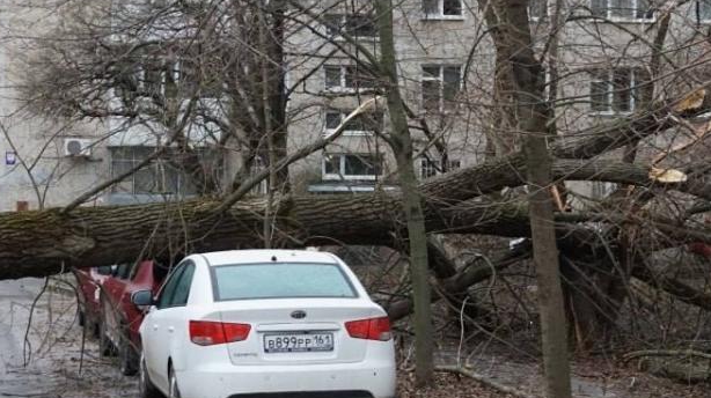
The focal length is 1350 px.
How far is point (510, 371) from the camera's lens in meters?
14.7

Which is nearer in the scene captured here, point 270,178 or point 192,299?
point 192,299

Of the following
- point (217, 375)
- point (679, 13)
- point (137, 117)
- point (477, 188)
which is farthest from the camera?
point (137, 117)

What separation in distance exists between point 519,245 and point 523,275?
0.42 meters

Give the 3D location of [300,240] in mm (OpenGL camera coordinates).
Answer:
(-611, -456, -14946)

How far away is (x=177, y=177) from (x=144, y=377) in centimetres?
492

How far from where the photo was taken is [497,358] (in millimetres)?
15964

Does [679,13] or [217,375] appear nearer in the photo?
[217,375]

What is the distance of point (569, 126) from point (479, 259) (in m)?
2.16

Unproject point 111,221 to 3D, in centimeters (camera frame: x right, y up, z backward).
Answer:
(-257, -24, -1410)

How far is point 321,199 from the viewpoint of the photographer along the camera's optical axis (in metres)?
15.3

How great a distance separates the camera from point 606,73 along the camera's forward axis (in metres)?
11.1

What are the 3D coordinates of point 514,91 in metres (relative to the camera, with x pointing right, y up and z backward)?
(1.17, 0.79, -10.03)

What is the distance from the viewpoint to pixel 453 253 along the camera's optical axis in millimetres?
17314

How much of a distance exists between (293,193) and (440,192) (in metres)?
1.67

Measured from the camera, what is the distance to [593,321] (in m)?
16.6

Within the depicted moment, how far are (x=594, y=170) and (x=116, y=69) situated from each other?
6.34 m

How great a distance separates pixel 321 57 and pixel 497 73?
62.6 inches

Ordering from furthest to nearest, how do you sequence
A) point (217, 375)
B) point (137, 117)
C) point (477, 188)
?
point (137, 117), point (477, 188), point (217, 375)

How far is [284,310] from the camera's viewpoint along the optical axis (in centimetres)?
1031

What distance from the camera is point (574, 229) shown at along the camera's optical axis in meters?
15.6

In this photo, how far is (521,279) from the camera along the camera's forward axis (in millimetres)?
16648
